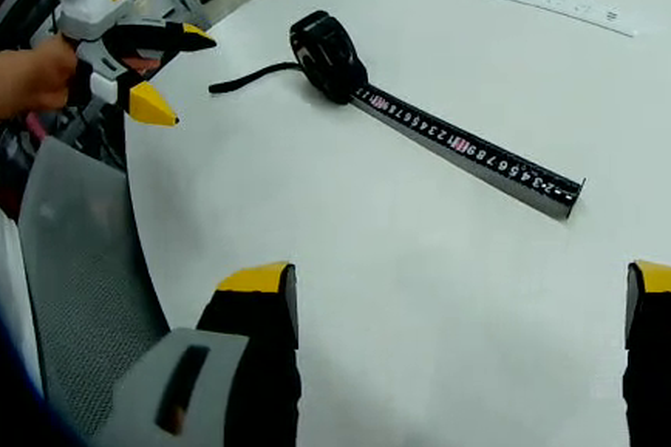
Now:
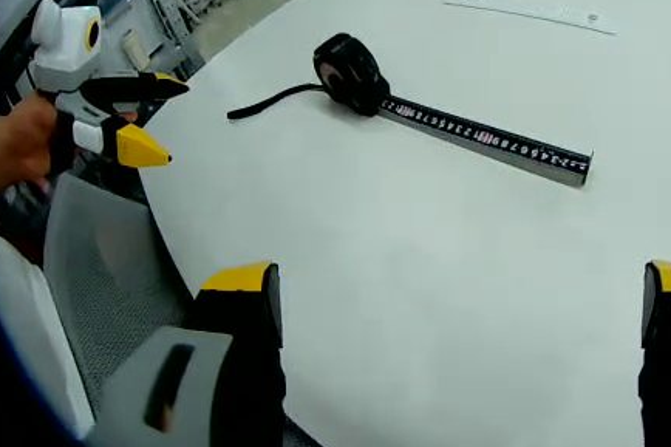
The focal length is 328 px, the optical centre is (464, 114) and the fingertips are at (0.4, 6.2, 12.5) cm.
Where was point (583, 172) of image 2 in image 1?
[569, 203]
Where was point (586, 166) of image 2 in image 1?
[574, 196]
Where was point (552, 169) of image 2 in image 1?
[534, 194]
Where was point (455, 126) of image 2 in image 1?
[429, 126]
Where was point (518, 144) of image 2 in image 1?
[496, 158]
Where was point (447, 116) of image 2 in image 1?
[421, 114]
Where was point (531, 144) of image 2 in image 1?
[511, 159]
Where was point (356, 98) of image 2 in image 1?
[328, 82]
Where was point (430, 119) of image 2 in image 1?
[403, 115]
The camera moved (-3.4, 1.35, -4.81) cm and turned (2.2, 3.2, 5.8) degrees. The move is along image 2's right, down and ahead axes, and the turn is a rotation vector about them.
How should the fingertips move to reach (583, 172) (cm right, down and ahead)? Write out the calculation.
Same point in image 1: (569, 203)
Lens distortion: small
Corrected for the turn = (569, 203) rotated by (-2.2, -3.2, -5.8) degrees = (559, 205)
Shift in y = 205 - 172 = 33 px
Pixels from centre = 205 - 114 = 91 px
Depth = (focal length * move down - pixels from centre * move ahead) / shift = (328 * 1.35 - 91 * (-4.81)) / 33 = (442.8 - (-437.71)) / 33 = 880.51 / 33 = 26.7 cm
Right of the camera ≈ 10.2 cm
Down from the camera ≈ 5.0 cm
Offset = (right, down, depth) - fingertips = (10.2, 5.0, 26.7) - (0.4, 6.2, 12.5) = (9.8, -1.2, 14.2) cm
Between the fingers? no
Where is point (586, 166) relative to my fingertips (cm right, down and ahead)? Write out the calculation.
Same point in image 1: (574, 196)
Lens distortion: small
Corrected for the turn = (574, 196) rotated by (-2.2, -3.2, -5.8) degrees = (563, 197)
Shift in y = 197 - 166 = 31 px
Pixels from centre = 197 - 114 = 83 px
Depth = (focal length * move down - pixels from centre * move ahead) / shift = (328 * 1.35 - 83 * (-4.81)) / 31 = (442.8 - (-399.23)) / 31 = 842.03 / 31 = 27.2 cm
Right of the camera ≈ 10.7 cm
Down from the camera ≈ 4.6 cm
Offset = (right, down, depth) - fingertips = (10.7, 4.6, 27.2) - (0.4, 6.2, 12.5) = (10.3, -1.6, 14.7) cm
Between the fingers? no
